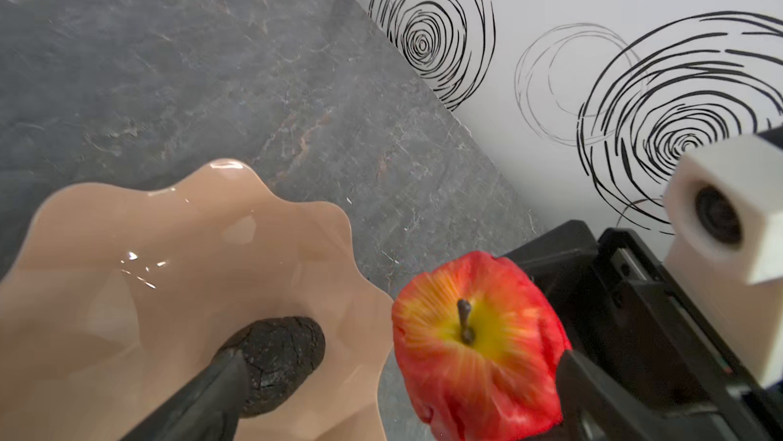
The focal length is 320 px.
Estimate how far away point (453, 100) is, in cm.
70.7
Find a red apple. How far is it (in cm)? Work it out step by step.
Pixel: (480, 341)
Opposite edges: (404, 380), (559, 322)
Size in pixels = √((559 − 404)² + (380 − 322)²) = 165 px
Physical size ≈ 5.7 cm
Distance = focal length × physical size / size in pixels = 320 × 5.7 / 165 = 11.1 cm
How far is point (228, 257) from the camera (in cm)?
26.9
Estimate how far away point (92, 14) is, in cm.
34.1
